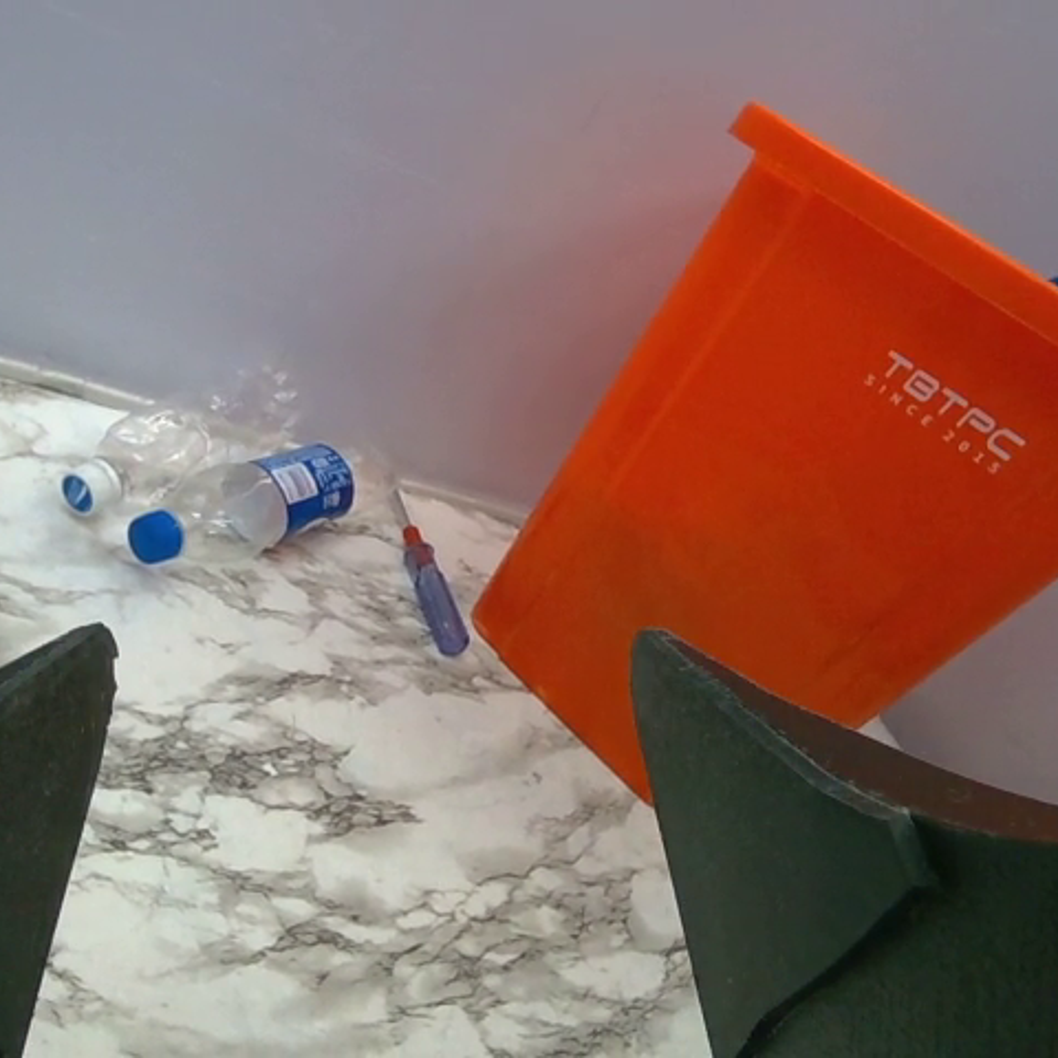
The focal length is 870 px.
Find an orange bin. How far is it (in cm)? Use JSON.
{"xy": [840, 457], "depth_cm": 45.9}
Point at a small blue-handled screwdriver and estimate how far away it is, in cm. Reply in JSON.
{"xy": [435, 596], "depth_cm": 63.2}
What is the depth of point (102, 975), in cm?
35.4
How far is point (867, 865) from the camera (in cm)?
7.3
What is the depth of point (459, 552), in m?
0.720
